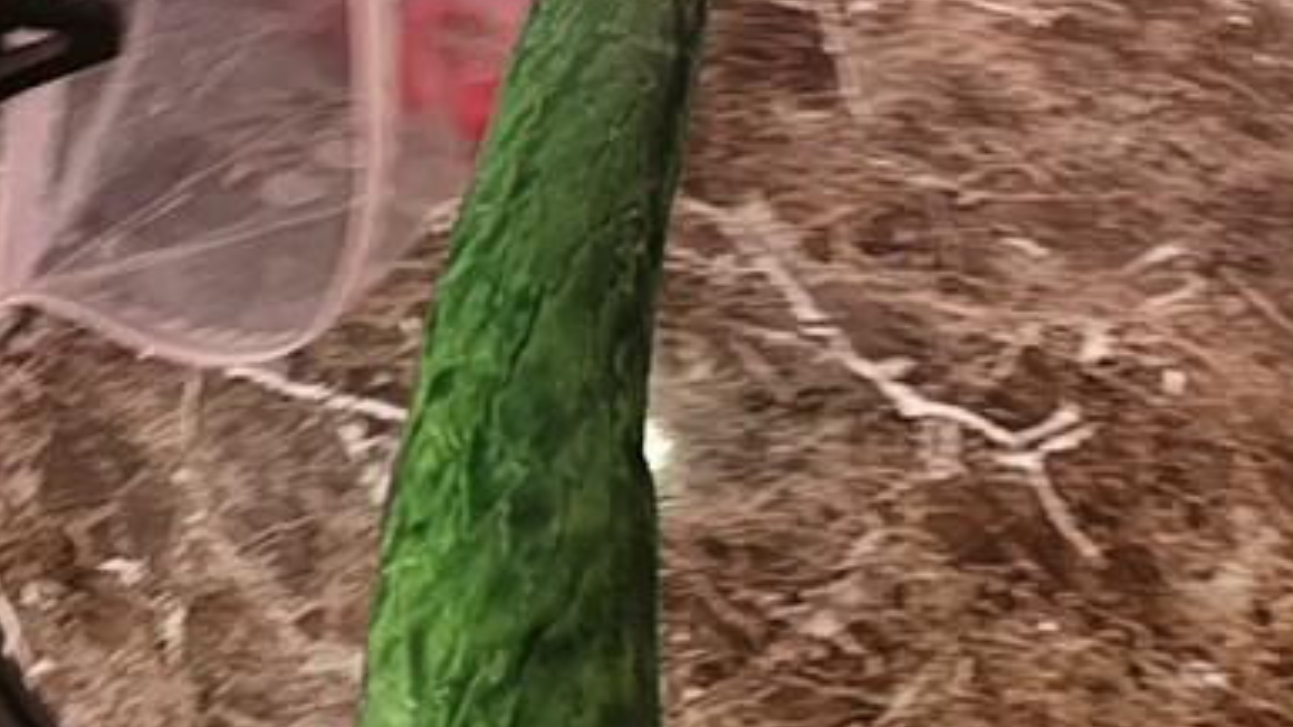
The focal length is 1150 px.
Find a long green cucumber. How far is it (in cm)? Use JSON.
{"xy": [534, 470], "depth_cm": 9.5}
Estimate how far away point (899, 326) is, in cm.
40.3
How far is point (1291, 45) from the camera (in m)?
0.364
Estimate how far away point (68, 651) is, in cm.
52.9
